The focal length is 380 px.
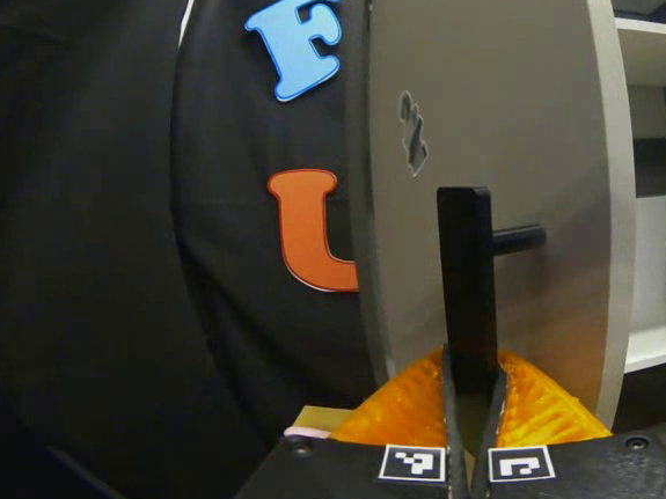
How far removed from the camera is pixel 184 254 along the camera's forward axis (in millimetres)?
1049

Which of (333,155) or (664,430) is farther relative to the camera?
(333,155)

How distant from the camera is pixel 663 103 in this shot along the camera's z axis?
1.290ft

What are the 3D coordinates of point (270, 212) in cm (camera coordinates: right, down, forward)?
(-16.5, -10.1, 95.6)

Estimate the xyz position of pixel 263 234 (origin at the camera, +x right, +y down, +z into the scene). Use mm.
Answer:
(-186, -38, 972)

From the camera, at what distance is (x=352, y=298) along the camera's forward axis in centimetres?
94.3

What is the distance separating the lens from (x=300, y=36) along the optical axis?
85.7cm

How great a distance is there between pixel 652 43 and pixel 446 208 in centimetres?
40.4

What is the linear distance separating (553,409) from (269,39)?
1083 millimetres

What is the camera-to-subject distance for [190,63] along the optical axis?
0.95 meters

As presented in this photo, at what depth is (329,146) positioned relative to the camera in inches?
34.92

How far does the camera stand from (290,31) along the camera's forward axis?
0.86 metres

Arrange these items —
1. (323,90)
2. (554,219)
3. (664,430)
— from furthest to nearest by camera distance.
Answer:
(323,90) → (664,430) → (554,219)

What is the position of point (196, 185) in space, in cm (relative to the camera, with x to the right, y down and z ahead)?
(-40.2, -17.8, 100.2)

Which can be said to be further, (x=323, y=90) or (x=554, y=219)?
(x=323, y=90)

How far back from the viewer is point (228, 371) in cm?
110.2

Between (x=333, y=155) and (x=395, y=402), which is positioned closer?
(x=395, y=402)

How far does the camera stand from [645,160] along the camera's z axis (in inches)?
16.87

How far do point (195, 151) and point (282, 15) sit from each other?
0.49m

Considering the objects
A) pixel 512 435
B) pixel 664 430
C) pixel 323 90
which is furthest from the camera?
pixel 323 90

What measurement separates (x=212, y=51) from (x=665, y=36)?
1100 mm

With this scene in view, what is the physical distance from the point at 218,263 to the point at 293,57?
0.66 m

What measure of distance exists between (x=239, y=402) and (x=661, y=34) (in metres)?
1.41
